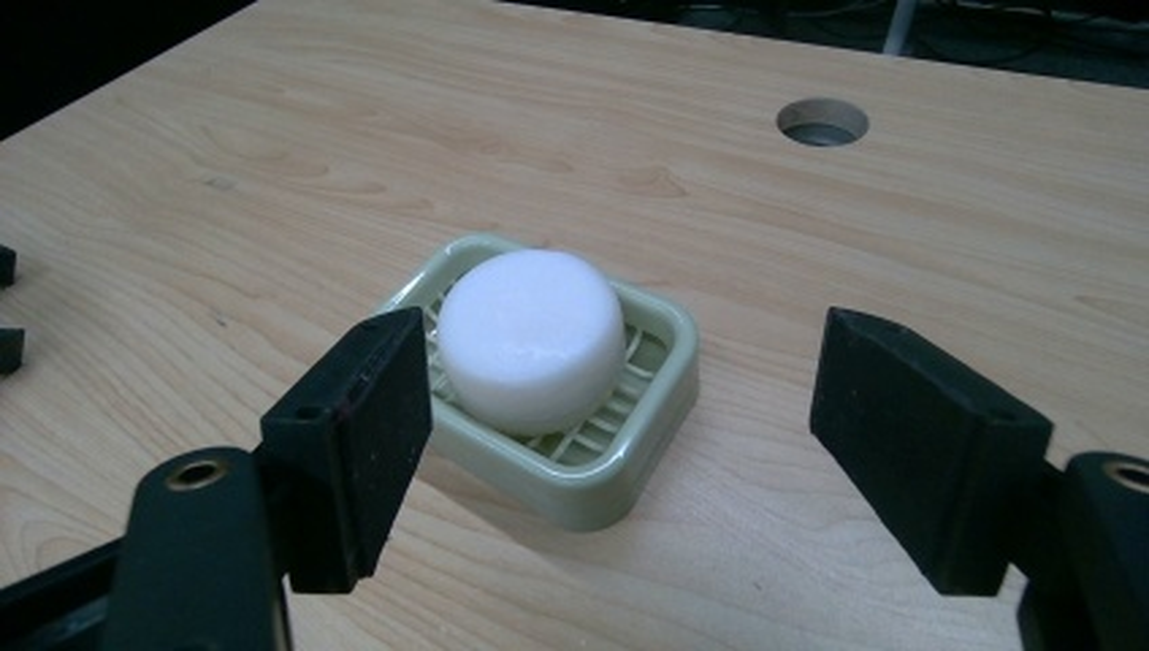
(1) What would you say the width of the round white soap bar is, in millimetres? Roughly is fine. Write numbers in words.
Solution: Sixty-two millimetres.
(2) So how far away from us is the pale green slatted soap dish in this picture, in millimetres? Roughly is fine. Write numbers in words.
Solution: One hundred eighty-three millimetres.
(3) distance from camera to the round white soap bar, in millimetres? Roughly is fine. Write numbers in words.
Solution: One hundred ninety-four millimetres.
